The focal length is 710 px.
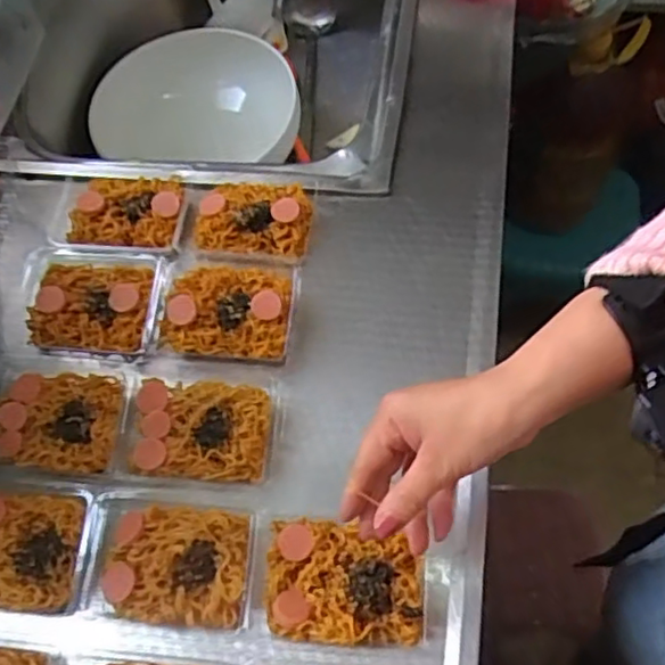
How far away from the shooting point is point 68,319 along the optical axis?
0.56m

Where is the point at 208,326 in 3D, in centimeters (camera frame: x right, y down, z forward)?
(-9.4, -0.5, 53.9)

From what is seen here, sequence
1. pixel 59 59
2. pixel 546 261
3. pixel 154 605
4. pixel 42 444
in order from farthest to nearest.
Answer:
pixel 546 261 → pixel 59 59 → pixel 42 444 → pixel 154 605

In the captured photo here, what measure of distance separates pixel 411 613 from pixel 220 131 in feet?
2.21

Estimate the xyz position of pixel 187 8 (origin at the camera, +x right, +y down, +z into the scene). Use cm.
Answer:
(-20.6, -45.9, 100.3)

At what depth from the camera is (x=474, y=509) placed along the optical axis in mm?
474

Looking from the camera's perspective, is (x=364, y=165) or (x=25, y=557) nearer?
(x=25, y=557)

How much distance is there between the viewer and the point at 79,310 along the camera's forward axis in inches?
21.95

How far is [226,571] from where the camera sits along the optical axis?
45.6 centimetres

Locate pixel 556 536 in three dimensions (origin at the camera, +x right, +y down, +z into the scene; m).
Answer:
(0.374, 0.341, 1.182)

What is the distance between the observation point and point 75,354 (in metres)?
0.56

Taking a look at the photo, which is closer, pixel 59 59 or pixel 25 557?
pixel 25 557

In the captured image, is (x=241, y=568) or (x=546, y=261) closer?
(x=241, y=568)

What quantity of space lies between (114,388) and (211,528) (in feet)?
0.44

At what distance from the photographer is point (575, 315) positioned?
1.244 ft

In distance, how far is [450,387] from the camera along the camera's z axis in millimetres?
383

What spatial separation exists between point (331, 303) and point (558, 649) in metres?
0.85

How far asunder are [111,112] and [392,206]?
1.452 ft

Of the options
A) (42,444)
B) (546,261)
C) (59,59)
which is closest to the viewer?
(42,444)

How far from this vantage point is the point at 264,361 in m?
0.53

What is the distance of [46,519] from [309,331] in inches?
9.02

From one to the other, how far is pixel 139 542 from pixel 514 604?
86.6cm

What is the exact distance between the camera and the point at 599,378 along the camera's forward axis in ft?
1.21
